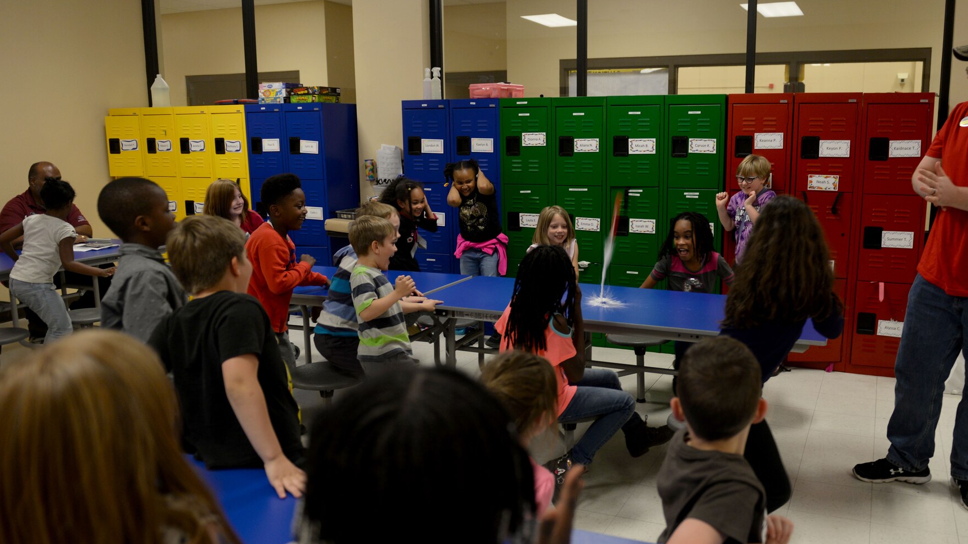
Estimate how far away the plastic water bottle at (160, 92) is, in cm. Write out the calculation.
Endpoints: (159, 73), (161, 107)
Physical span: about 32.3 cm
Apparent span = sqrt((161 - 159)^2 + (107 - 73)^2) = 34 px
Focal length: about 770 px
Depth = focal length * physical span / apparent span = 770 * 32.3 / 34 = 731.5 cm
